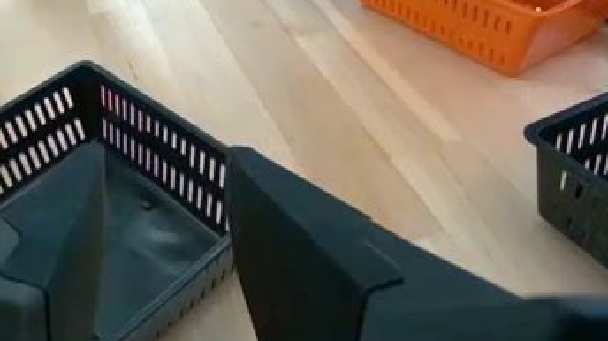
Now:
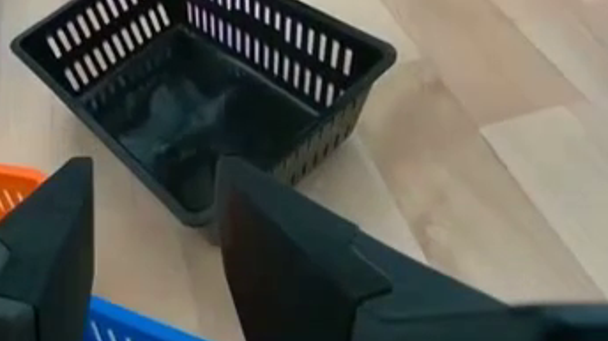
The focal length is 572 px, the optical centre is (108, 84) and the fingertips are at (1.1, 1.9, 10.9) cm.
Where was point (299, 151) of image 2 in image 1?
[197, 277]
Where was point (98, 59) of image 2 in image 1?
[13, 170]
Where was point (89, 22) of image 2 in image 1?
[7, 134]
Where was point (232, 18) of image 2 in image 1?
[143, 139]
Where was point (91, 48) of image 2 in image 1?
[7, 159]
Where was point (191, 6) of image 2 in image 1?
[106, 123]
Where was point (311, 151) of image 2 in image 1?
[210, 277]
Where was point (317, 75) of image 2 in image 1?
[218, 199]
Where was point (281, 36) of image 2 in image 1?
[187, 160]
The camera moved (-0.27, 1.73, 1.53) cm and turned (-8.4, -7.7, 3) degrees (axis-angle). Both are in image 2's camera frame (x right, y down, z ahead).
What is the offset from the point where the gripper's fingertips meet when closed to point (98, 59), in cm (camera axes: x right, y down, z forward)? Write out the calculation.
In image 1: (13, 170)
Lens distortion: small
With the camera's turn undone = (13, 170) rotated by (8.4, 7.7, -3) degrees = (94, 88)
Disparity in y = 88 − 59 = 29 px
Pixels from centre = 88 − 84 = 4 px
Depth = (focal length × move down − pixels from centre × move ahead) / disparity = (572 × 1.73 − 4 × 1.53) / 29 = (989.56 − 6.12) / 29 = 983.44 / 29 = 33.9 cm
Right of the camera = (x − centre x) × depth / focal length = (98 − 108) × 33.9 / 572 = -0.6 cm
Down from the camera = (y − centre y) × depth / focal length = (59 − 84) × 33.9 / 572 = -1.5 cm
From the fingertips = (right, down, depth) − fingertips = (-0.6, -1.5, 33.9) − (1.1, 1.9, 10.9) = (-1.7, -3.4, 23.0) cm
Between the fingers? no
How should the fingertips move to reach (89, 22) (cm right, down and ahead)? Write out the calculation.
In image 1: (7, 134)
Lens distortion: small
With the camera's turn undone = (7, 134) rotated by (8.4, 7.7, -3) degrees = (86, 53)
Disparity in y = 53 − 22 = 31 px
Pixels from centre = 53 − 84 = -31 px
Depth = (focal length × move down − pixels from centre × move ahead) / disparity = (572 × 1.73 − (-31) × 1.53) / 31 = (989.56 − (-47.43)) / 31 = 1036.99 / 31 = 33.5 cm
Right of the camera = (x − centre x) × depth / focal length = (89 − 108) × 33.5 / 572 = -1.1 cm
Down from the camera = (y − centre y) × depth / focal length = (22 − 84) × 33.5 / 572 = -3.6 cm
From the fingertips = (right, down, depth) − fingertips = (-1.1, -3.6, 33.5) − (1.1, 1.9, 10.9) = (-2.2, -5.5, 22.6) cm
Between the fingers? no
